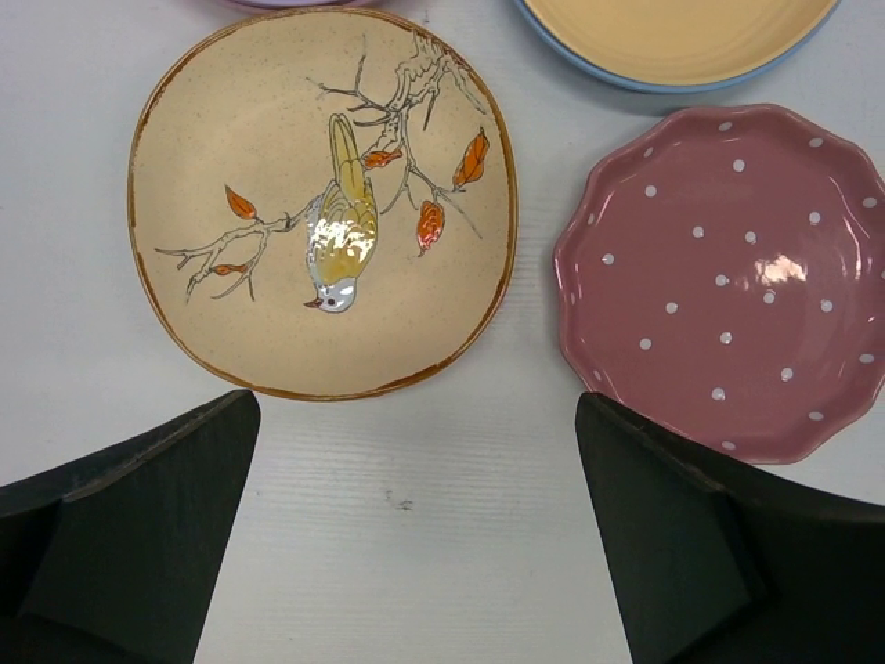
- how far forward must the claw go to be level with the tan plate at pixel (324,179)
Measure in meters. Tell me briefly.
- Around 0.163 metres to go.
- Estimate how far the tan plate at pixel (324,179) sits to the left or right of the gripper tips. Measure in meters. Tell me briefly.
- Estimate: 0.054 metres left.
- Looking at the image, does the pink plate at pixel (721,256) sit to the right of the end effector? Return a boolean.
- true
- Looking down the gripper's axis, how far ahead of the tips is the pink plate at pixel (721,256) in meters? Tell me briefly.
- 0.143 metres.
